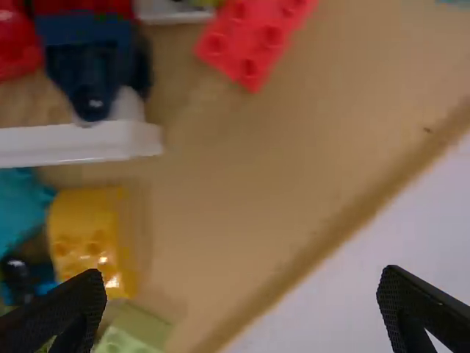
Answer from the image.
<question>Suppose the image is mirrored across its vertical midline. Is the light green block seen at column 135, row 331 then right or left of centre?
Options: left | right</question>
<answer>right</answer>
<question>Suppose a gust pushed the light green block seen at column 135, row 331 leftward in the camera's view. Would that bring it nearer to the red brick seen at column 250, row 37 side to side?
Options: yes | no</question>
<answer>no</answer>
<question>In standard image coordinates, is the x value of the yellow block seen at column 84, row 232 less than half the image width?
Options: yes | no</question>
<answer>yes</answer>
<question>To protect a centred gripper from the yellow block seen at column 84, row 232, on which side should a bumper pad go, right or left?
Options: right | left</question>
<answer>left</answer>
